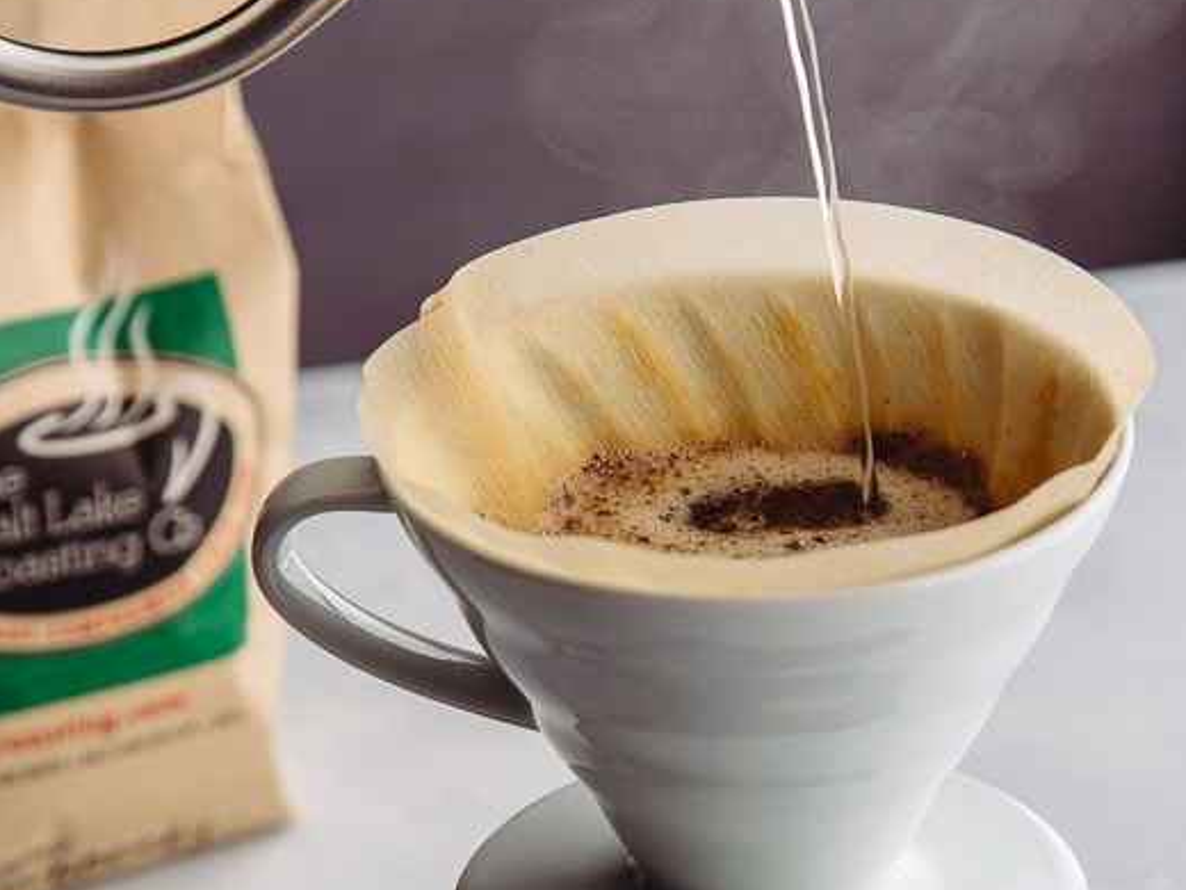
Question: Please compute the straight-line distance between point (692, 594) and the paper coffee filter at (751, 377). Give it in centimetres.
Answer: It's about 9.3 cm.

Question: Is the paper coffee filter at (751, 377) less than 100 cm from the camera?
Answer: yes

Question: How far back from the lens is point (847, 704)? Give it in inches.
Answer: Point (847, 704) sits about 20.3 in away.

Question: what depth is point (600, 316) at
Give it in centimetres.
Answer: It's about 57.6 cm away.

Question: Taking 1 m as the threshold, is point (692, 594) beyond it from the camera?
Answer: no

